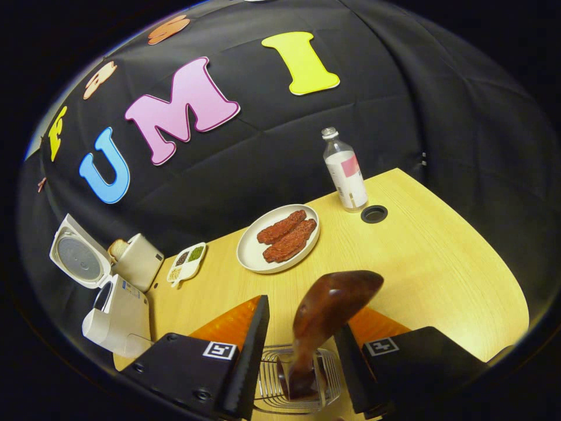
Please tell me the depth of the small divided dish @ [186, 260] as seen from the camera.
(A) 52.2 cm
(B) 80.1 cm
A
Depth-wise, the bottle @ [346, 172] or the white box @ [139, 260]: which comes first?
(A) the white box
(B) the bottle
B
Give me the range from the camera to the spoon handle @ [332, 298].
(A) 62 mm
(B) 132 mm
A
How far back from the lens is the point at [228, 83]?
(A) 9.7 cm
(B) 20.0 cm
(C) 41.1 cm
C
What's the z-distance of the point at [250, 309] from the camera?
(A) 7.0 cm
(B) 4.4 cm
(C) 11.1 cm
C
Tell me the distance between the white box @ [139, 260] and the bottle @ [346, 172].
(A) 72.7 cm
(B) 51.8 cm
A
